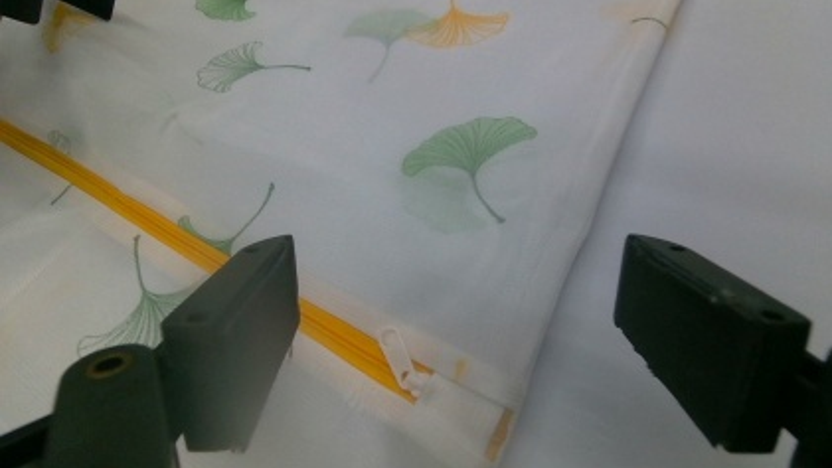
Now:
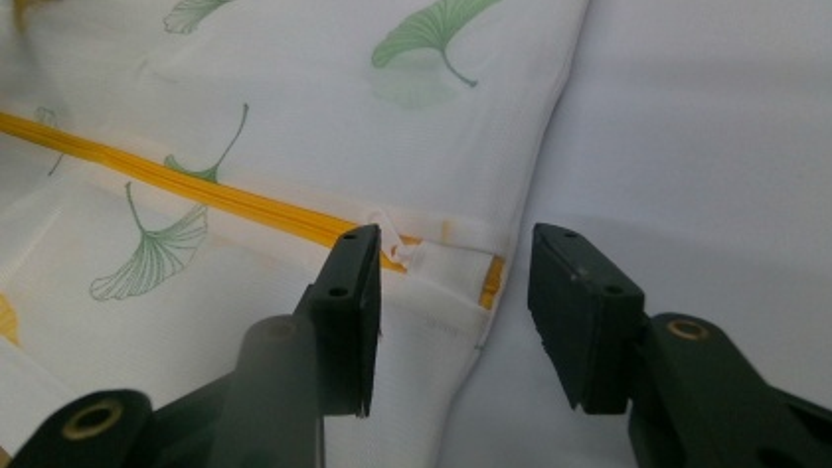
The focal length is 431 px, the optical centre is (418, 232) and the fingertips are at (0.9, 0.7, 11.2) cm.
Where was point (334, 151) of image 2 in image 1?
[352, 253]
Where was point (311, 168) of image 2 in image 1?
[326, 268]
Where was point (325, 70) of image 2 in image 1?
[353, 164]
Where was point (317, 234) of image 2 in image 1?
[327, 337]
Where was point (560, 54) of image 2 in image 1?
[584, 209]
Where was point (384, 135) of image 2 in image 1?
[404, 248]
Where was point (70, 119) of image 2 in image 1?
[85, 151]
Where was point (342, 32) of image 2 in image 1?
[376, 130]
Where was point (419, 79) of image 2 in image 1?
[448, 199]
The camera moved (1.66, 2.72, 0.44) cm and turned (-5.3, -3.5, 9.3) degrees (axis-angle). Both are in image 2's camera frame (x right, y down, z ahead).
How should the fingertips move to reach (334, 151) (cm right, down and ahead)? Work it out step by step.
In image 1: (352, 253)
Lens distortion: small
Corrected for the turn = (352, 253) rotated by (5.3, 3.5, -9.3) degrees = (380, 221)
Disparity in y = 221 − 151 = 70 px
Pixels from centre = 221 − 232 = -11 px
Depth = (focal length × move down − pixels from centre × move ahead) ÷ disparity = (431 × 2.72 − (-11) × 0.44) ÷ 70 = (1172.32 − (-4.84)) ÷ 70 = 1177.16 ÷ 70 = 16.8 cm
Right of the camera = (x − centre x) × depth ÷ focal length = (334 − 418) × 16.8 ÷ 431 = -3.3 cm
Down from the camera = (y − centre y) × depth ÷ focal length = (151 − 232) × 16.8 ÷ 431 = -3.2 cm
Offset = (right, down, depth) − fingertips = (-3.3, -3.2, 16.8) − (0.9, 0.7, 11.2) = (-4.2, -3.9, 5.6) cm
Would the fingertips close on that exact spot? no
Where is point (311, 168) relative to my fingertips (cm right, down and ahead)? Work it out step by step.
In image 1: (326, 268)
Lens distortion: small
Corrected for the turn = (326, 268) rotated by (5.3, 3.5, -9.3) degrees = (357, 240)
Disparity in y = 240 − 168 = 72 px
Pixels from centre = 240 − 232 = 8 px
Depth = (focal length × move down − pixels from centre × move ahead) ÷ disparity = (431 × 2.72 − 8 × 0.44) ÷ 72 = (1172.32 − 3.52) ÷ 72 = 1168.8 ÷ 72 = 16.2 cm
Right of the camera = (x − centre x) × depth ÷ focal length = (311 − 418) × 16.2 ÷ 431 = -4.0 cm
Down from the camera = (y − centre y) × depth ÷ focal length = (168 − 232) × 16.2 ÷ 431 = -2.4 cm
Offset = (right, down, depth) − fingertips = (-4.0, -2.4, 16.2) − (0.9, 0.7, 11.2) = (-4.9, -3.1, 5.0) cm
Would the fingertips close on that exact spot? no
